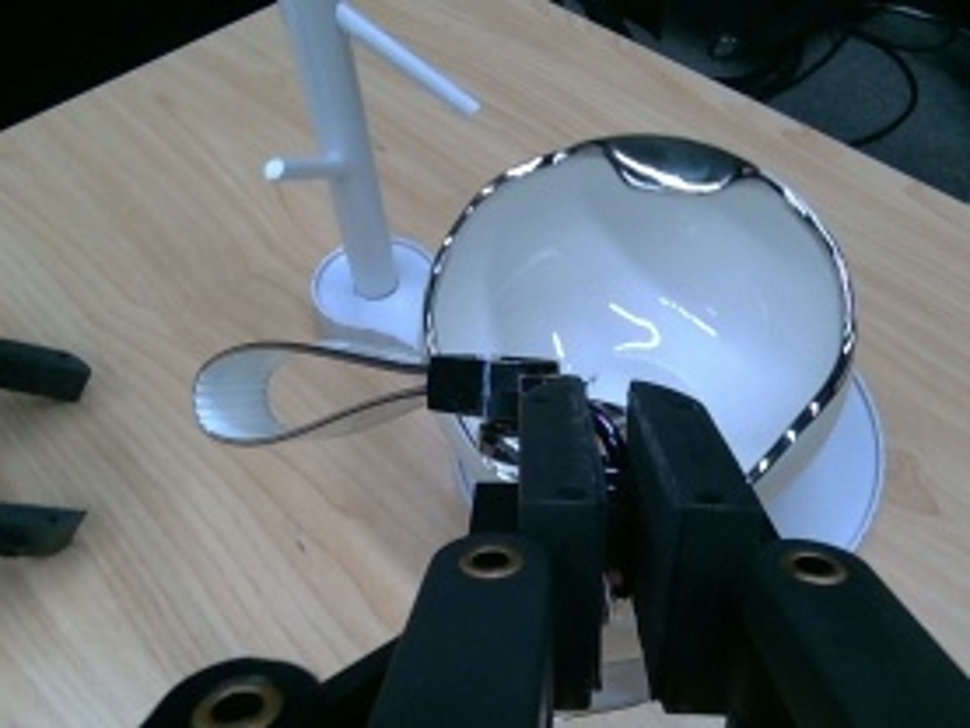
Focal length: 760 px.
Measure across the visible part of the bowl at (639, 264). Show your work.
Real size ≈ 12.7 cm
Edge pixels: (470, 205), (849, 369)
Size in the image = sqrt((849 - 470)^2 + (369 - 205)^2) = 413 px
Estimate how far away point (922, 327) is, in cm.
34.5
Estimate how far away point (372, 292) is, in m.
0.34
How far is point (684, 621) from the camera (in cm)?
8.1
